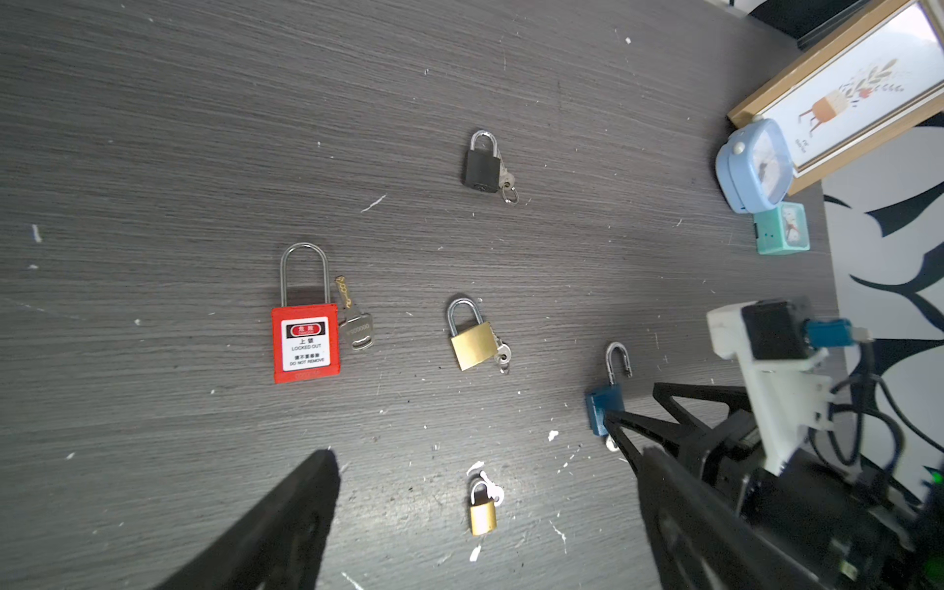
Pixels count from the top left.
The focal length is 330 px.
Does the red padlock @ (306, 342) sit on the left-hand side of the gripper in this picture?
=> yes
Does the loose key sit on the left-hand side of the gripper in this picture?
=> yes
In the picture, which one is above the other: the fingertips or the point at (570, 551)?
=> the fingertips
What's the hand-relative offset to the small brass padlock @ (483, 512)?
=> right by 0.0 inches, down by 7.0 inches and forward by 3.7 inches
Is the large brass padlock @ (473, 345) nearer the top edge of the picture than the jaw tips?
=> yes
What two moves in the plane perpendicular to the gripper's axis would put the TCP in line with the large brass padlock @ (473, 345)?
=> left by 0.2 inches and down by 3.0 inches
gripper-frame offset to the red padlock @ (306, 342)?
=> left by 4.5 inches, down by 1.7 inches and forward by 4.6 inches
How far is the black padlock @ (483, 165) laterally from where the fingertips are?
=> right by 0.1 inches
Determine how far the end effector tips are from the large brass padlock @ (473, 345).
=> approximately 6.9 inches
